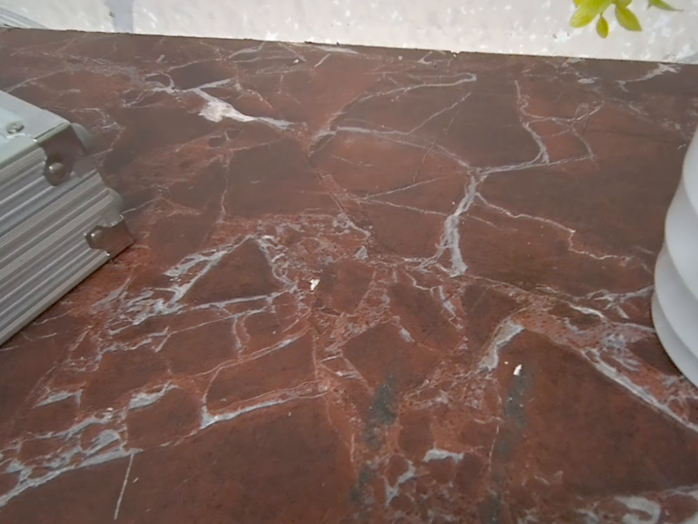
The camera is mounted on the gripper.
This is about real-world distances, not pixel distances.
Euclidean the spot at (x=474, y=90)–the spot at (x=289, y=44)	15.7 centimeters.
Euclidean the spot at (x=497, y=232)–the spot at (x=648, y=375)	10.0 centimeters.
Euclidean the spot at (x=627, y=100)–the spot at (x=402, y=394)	27.7 centimeters.
